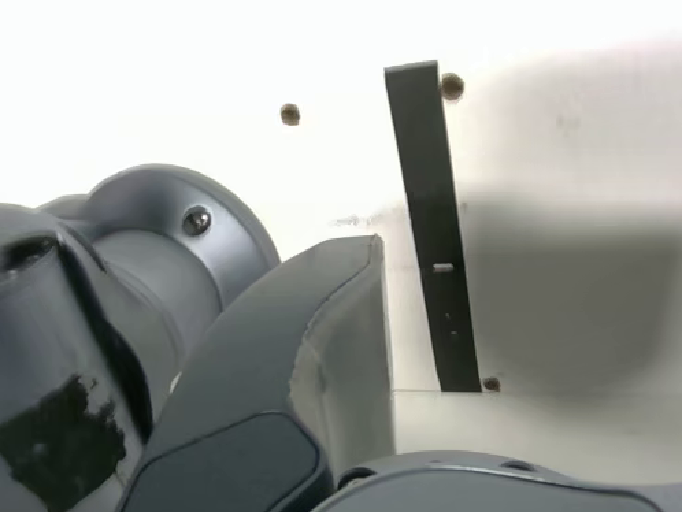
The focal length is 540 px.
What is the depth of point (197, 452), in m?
0.071
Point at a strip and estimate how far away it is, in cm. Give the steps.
Pixel: (432, 222)
Endpoints: (413, 232), (459, 225)
Apparent size = sqrt((459 - 413)^2 + (232 - 225)^2) = 47 px
Real size ≈ 1.9 cm
Distance from the camera = focal length * real size / apparent size = 540 * 1.9 / 47 = 21.8 cm
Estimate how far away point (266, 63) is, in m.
0.204
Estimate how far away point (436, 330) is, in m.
0.245
